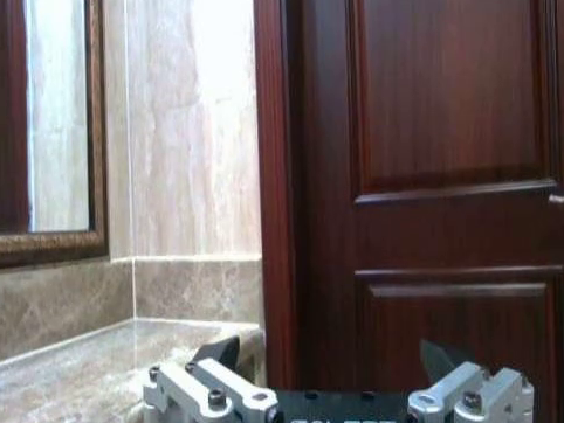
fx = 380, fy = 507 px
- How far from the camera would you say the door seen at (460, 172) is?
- Roughly 858 mm.
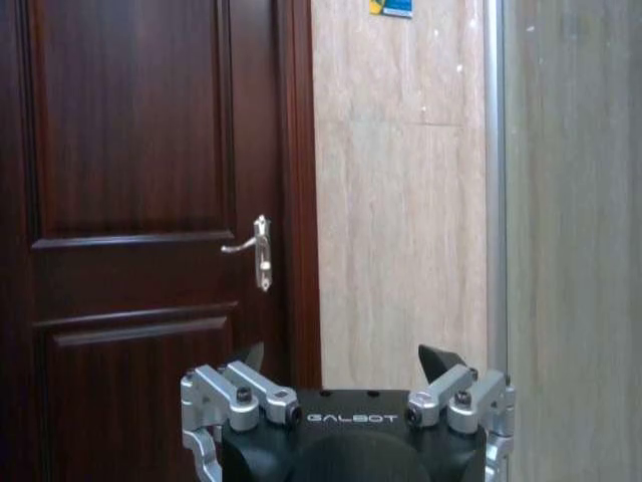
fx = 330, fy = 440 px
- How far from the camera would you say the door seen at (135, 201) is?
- Roughly 826 mm.
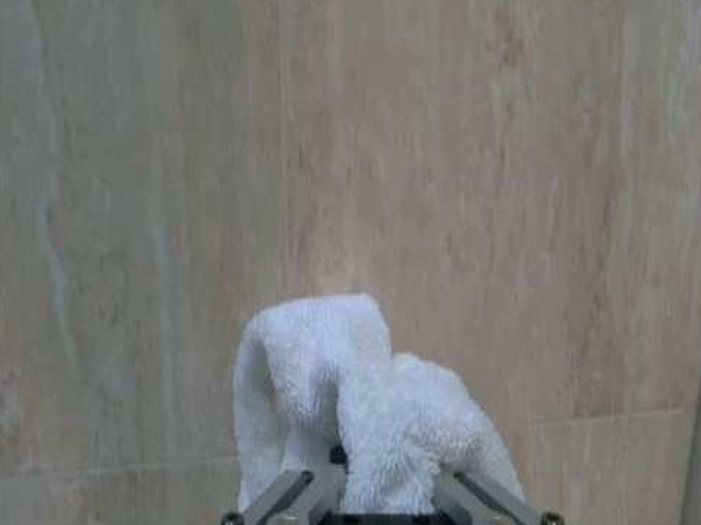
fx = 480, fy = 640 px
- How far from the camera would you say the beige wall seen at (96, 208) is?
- Roughly 226 mm.
